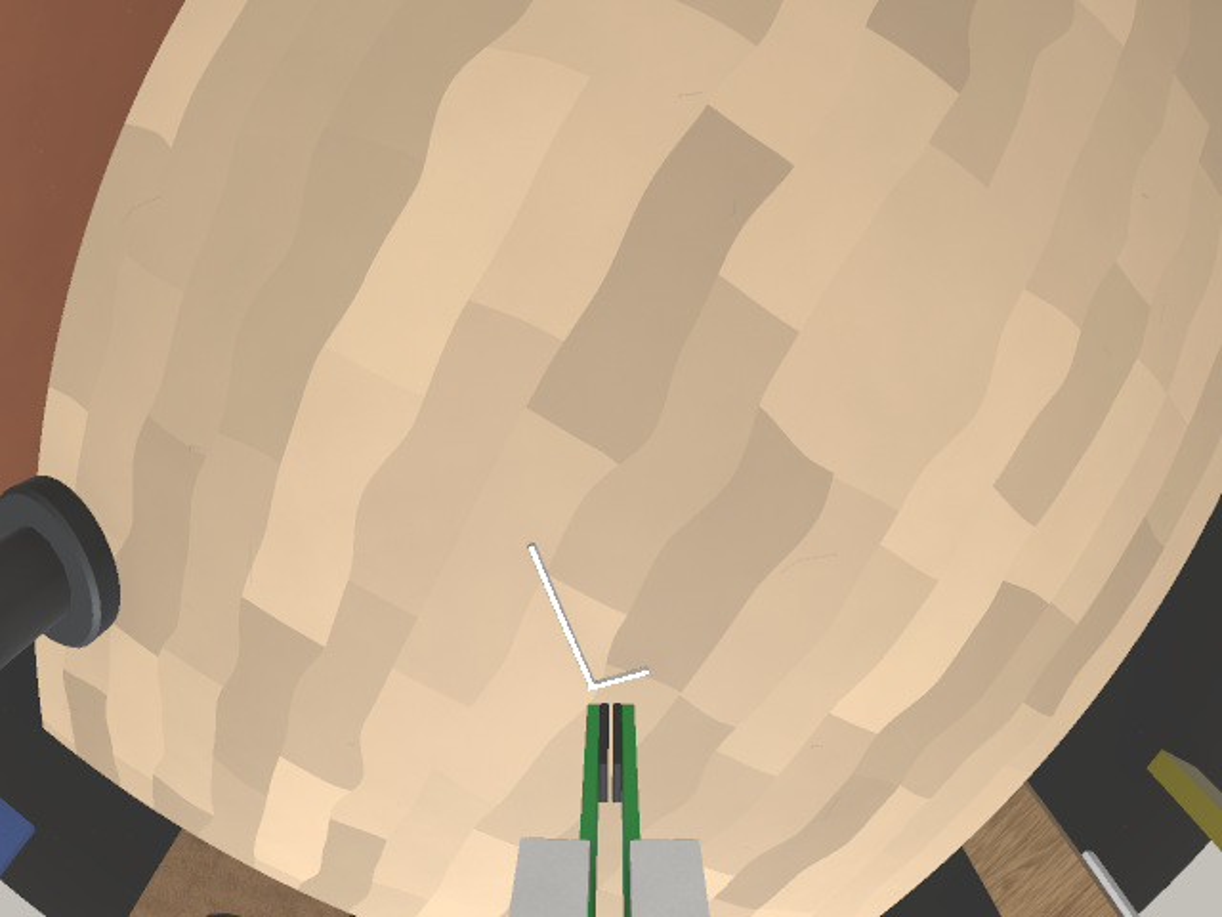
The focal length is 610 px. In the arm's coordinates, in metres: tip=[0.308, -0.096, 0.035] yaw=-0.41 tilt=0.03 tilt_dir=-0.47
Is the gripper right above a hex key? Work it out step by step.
Hex key: at (569, 631)
Going straight down, the gripper lands at: (605, 586)
Offset right in the image: about -0.014 m
Offset up in the image: about -0.019 m
Image right, in the arm's axes = (cos(yaw), sin(yaw)) = (cos(-0.41), sin(-0.41)) = (0.917, -0.399)
Image up, in the arm's axes = (-sin(yaw), cos(yaw)) = (0.399, 0.917)
Move = offset right * image right + offset up * image up = -0.014 * (0.917, -0.399) + (-0.019) * (0.399, 0.917) = (-0.020, -0.012) m
Target = tip + move = (0.308, -0.096) + (-0.020, -0.012) = (0.288, -0.108) m
Length of the move = sqrt((-0.020)^2 + (-0.012)^2) = 0.023 m
Lined up (within 0.02 m)? 0.023 >= 0.02, so no
